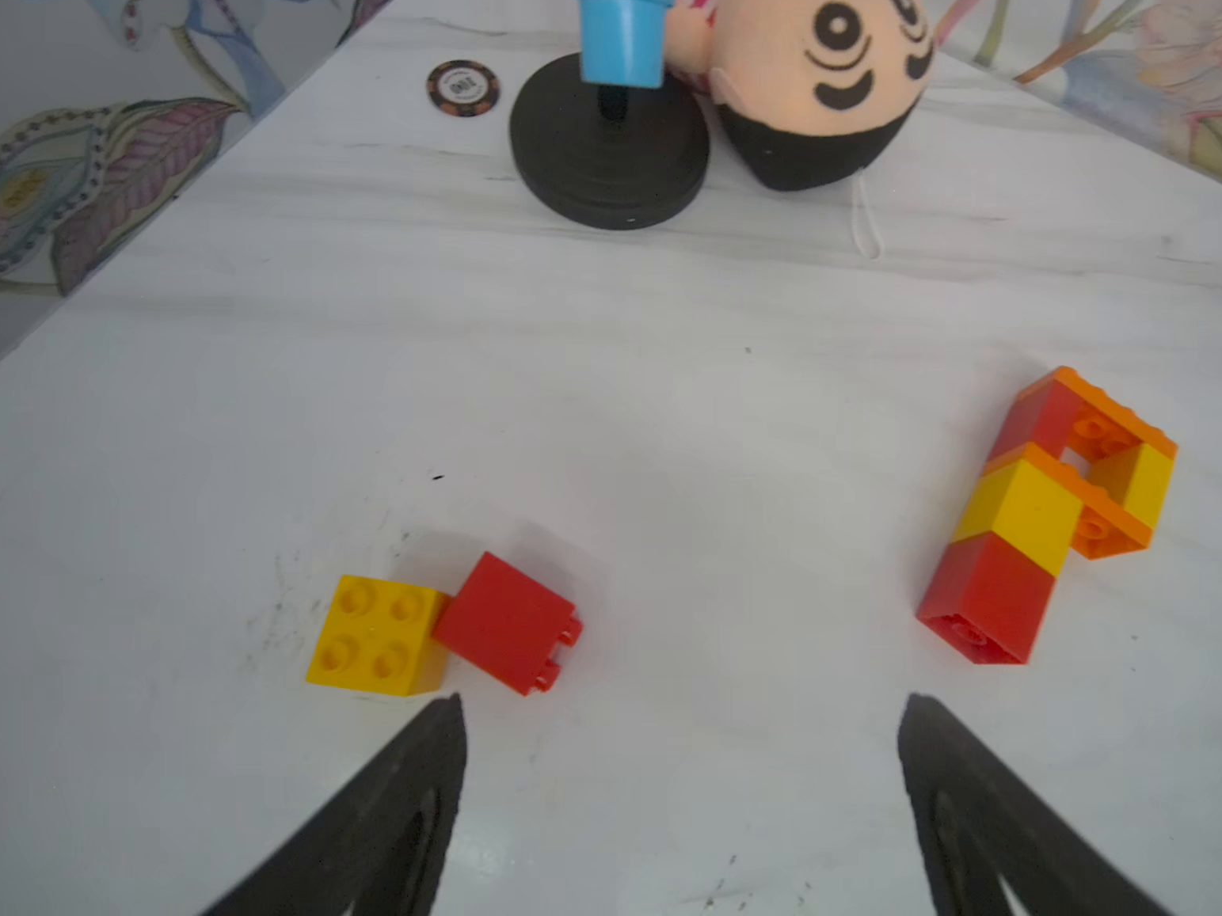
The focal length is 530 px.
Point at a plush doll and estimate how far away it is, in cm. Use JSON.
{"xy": [805, 47], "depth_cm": 24.0}
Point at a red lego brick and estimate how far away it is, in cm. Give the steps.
Location: (504, 624)
Opposite edges: (457, 593), (554, 653)
Size in the image = √((554 - 457)² + (653 - 593)²) = 114 px
Real size ≈ 3.9 cm
Distance from the camera = focal length × real size / size in the image = 530 × 3.9 / 114 = 18.1 cm
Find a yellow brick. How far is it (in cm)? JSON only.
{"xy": [378, 650], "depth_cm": 17.1}
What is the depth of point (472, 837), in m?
0.189
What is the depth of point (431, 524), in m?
0.223
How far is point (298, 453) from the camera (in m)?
0.225
